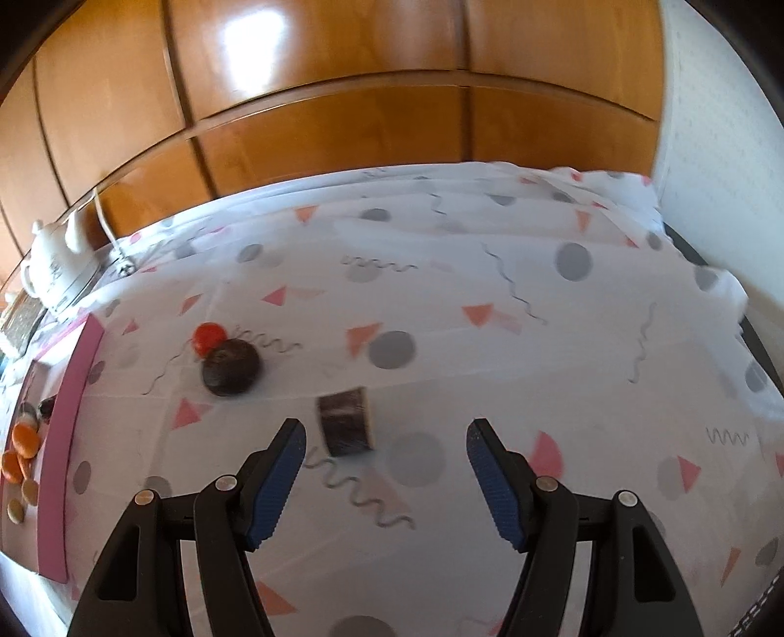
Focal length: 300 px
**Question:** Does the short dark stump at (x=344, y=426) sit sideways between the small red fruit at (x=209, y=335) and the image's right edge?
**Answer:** yes

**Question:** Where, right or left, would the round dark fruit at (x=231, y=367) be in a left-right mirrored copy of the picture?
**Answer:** right

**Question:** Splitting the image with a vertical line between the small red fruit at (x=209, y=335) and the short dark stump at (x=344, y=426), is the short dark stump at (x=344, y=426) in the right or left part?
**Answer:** right

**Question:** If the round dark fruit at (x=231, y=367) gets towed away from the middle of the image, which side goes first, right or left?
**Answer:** left

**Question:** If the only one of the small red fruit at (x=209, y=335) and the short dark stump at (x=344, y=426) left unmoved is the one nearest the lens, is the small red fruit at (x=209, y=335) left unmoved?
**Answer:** no

